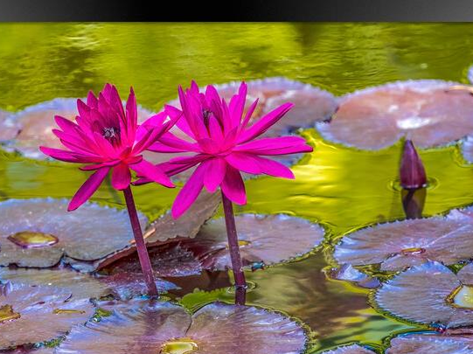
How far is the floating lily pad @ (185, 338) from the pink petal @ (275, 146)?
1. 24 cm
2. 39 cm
1. 24 cm
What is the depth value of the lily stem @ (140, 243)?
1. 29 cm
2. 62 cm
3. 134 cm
3. 134 cm
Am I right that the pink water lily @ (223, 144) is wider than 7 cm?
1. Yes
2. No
1. Yes
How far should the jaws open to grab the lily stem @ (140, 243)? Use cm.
1 cm
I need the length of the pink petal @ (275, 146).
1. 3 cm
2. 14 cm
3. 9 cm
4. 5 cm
3. 9 cm
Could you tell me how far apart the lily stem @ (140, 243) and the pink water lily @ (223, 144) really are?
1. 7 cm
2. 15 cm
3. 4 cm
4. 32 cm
2. 15 cm
